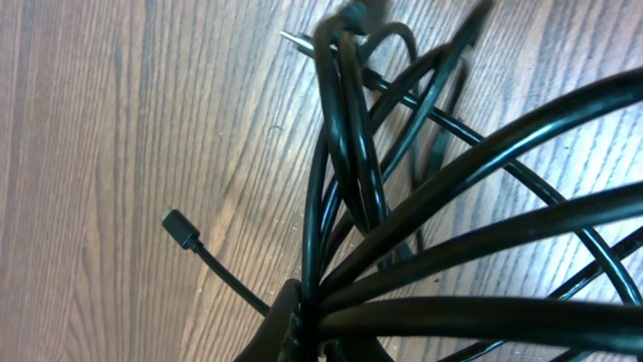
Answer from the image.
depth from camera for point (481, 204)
21.9 centimetres
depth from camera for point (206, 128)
25.2 centimetres
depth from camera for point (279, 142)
24.1 centimetres
